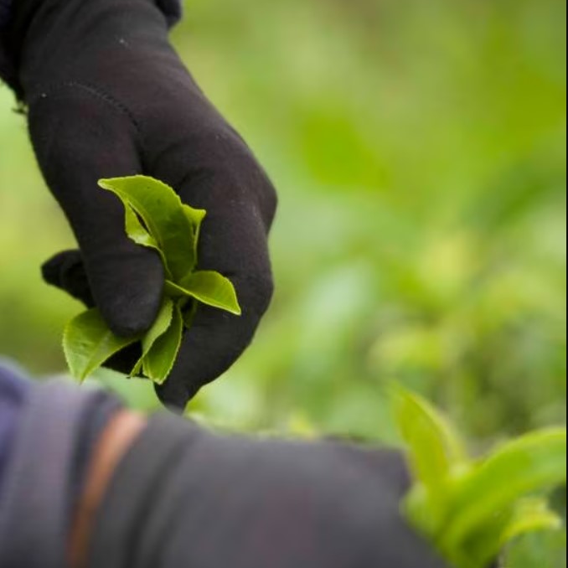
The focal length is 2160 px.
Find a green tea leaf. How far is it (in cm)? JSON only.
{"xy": [159, 219], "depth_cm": 93.1}
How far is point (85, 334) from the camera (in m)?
0.947
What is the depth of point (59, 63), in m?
1.061
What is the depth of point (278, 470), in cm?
74.6
